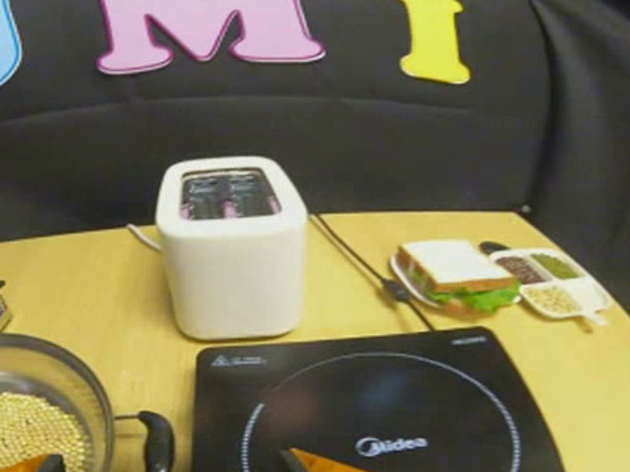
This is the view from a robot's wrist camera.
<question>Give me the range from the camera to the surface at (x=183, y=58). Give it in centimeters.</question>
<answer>Approx. 60.7 cm.</answer>
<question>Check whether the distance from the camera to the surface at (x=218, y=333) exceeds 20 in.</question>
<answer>Nope.</answer>
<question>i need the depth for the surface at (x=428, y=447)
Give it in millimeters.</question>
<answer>Approx. 237 mm.</answer>
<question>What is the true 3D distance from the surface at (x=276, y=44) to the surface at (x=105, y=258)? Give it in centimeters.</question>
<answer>Approx. 52.4 cm.</answer>
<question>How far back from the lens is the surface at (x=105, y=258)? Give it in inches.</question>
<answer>Approx. 20.9 in.</answer>
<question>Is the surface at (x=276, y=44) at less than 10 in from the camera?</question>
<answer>Nope.</answer>
